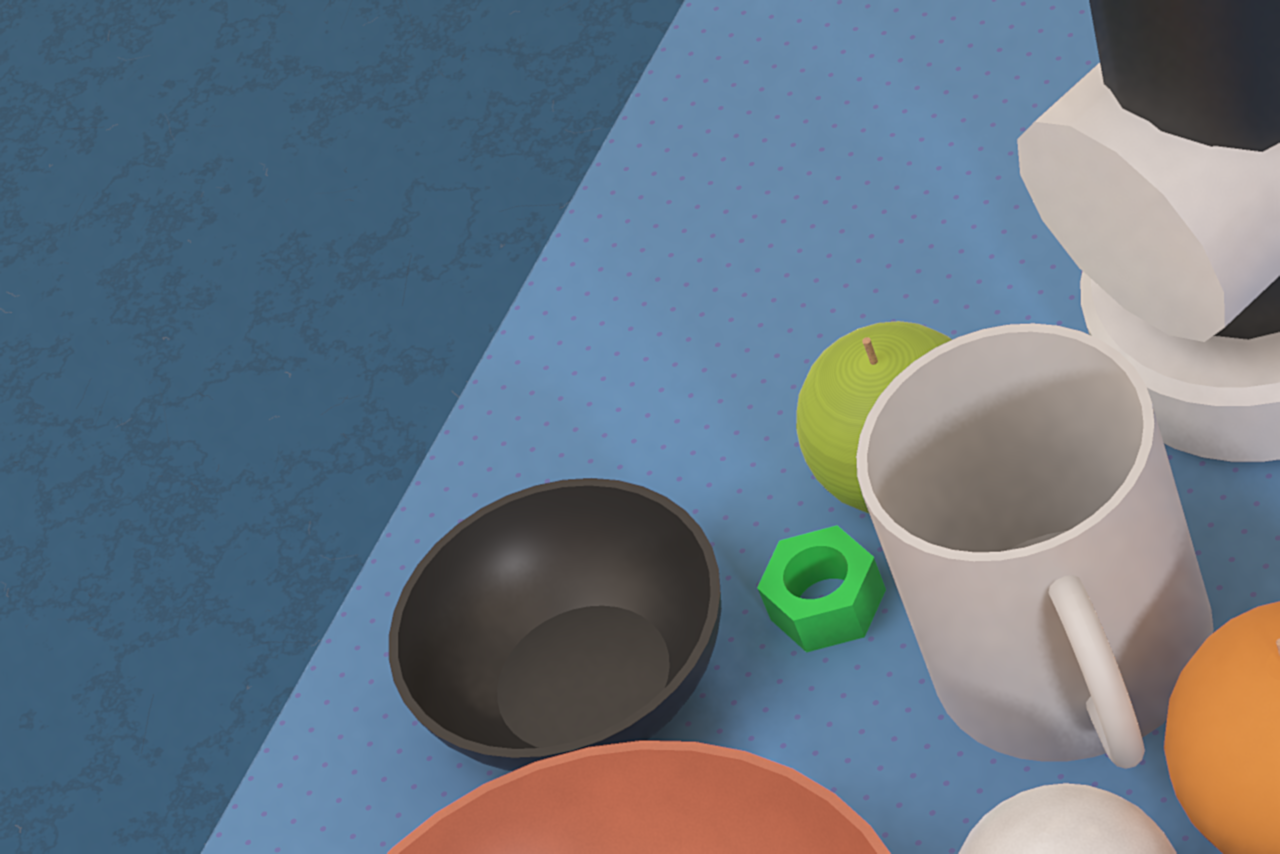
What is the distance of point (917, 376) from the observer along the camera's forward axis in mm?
1282

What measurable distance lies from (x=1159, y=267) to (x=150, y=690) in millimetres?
1226

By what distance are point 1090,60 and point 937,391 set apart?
228 mm

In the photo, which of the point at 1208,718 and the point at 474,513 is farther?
the point at 474,513

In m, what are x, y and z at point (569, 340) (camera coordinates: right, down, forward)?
(-0.023, -0.029, 1.461)

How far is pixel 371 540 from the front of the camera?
246.0 centimetres

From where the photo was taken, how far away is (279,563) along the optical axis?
246.7 cm

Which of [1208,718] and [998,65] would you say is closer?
[1208,718]

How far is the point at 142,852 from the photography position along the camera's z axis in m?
2.36

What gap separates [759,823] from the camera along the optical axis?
4.158 feet

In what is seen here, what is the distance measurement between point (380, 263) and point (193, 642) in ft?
0.91

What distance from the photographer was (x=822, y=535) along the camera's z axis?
1357 mm

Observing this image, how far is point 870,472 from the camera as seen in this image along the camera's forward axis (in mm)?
1266

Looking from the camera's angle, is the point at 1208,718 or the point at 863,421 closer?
the point at 1208,718

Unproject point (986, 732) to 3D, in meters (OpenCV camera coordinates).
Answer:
(0.102, 0.090, 1.304)

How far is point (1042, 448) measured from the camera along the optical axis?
4.330 ft

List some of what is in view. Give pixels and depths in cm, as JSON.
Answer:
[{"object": "bowl", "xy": [557, 622], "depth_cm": 138.1}]

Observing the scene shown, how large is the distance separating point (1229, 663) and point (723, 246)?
0.31 metres
